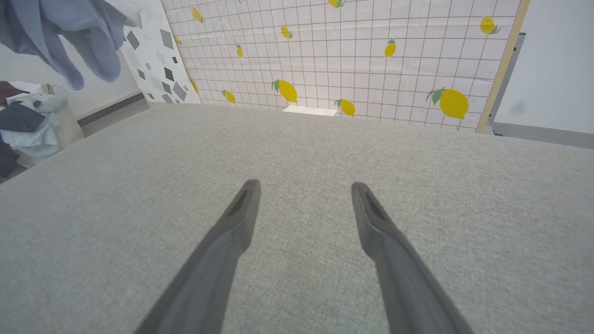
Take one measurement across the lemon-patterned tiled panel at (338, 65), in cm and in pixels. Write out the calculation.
Actual size ≈ 123.4 cm
Edges: (184, 65), (499, 65)
Apparent size = 499 - 184 = 315 px
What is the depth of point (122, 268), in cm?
17.2
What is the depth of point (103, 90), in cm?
160.5
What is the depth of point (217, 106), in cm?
46.0
